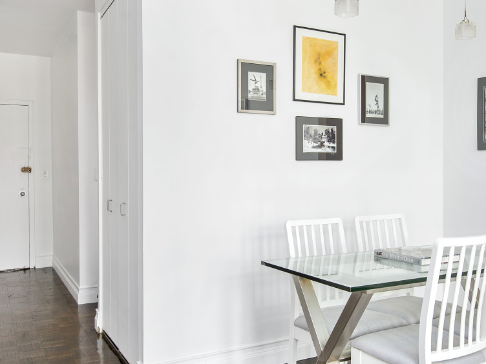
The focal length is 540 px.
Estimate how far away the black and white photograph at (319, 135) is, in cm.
348.8
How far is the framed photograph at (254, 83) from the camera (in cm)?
325.1
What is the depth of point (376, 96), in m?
3.71
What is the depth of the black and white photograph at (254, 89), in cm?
325.1
